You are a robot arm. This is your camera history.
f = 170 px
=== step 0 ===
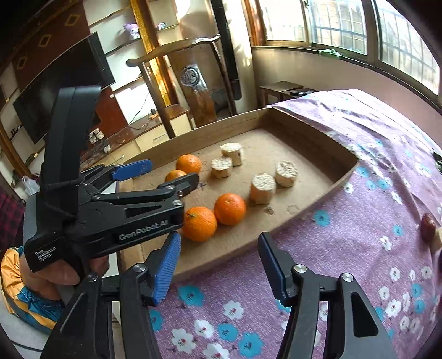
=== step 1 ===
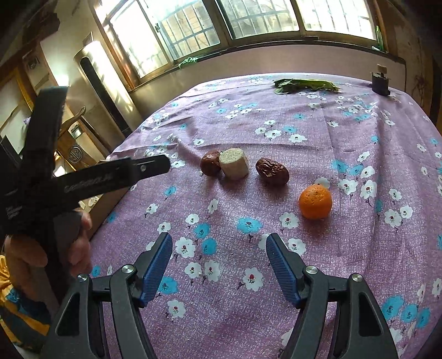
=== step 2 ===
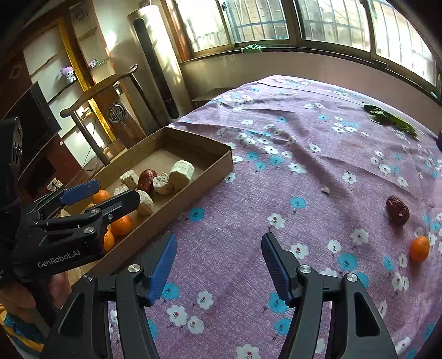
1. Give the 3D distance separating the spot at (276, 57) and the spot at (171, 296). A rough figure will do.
about 1486 millimetres
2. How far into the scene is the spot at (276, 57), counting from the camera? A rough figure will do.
about 954 millimetres
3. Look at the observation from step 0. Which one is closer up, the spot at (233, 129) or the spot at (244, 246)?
the spot at (244, 246)
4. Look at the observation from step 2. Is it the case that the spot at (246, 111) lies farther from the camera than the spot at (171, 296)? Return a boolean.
true
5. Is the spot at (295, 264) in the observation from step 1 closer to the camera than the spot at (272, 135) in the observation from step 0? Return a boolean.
true
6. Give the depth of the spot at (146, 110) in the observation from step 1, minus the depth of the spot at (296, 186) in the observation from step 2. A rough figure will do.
1636 millimetres
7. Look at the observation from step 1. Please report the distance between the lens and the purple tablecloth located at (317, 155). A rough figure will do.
about 196 millimetres
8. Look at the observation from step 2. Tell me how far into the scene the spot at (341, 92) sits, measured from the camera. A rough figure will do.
about 391 millimetres
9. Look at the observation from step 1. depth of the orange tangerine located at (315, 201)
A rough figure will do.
about 136 millimetres
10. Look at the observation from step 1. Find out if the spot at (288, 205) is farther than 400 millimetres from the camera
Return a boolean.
false
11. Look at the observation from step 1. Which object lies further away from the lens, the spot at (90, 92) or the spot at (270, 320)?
the spot at (90, 92)
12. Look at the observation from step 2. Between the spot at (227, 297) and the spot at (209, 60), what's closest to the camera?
the spot at (227, 297)
